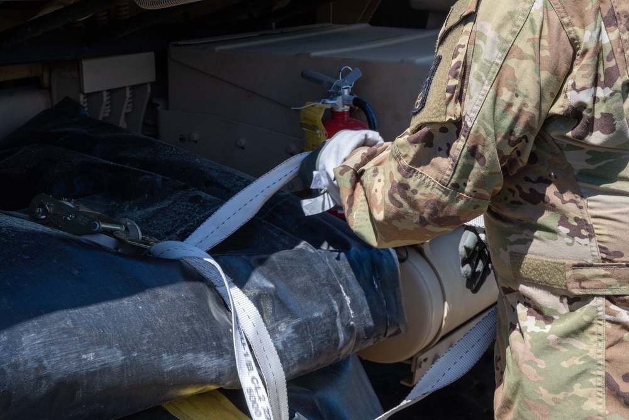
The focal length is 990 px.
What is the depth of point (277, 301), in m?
1.93
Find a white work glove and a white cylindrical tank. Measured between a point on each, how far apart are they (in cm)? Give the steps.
White work glove: at (327, 164), depth ≈ 207.2 cm
White cylindrical tank: at (433, 298), depth ≈ 220.6 cm
Difference in the image plane ≈ 37.7 cm
Depth difference = 220.6 − 207.2 = 13.4 cm
Total distance = √(difference in the image plane² + depth difference²) = √(37.7² + 13.4²) = 40.0 cm
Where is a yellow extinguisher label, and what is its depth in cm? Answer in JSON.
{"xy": [312, 126], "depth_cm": 247.4}
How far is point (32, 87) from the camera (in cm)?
269.1
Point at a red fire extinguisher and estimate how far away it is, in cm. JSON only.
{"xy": [337, 110], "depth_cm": 244.3}
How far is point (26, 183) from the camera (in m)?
2.28
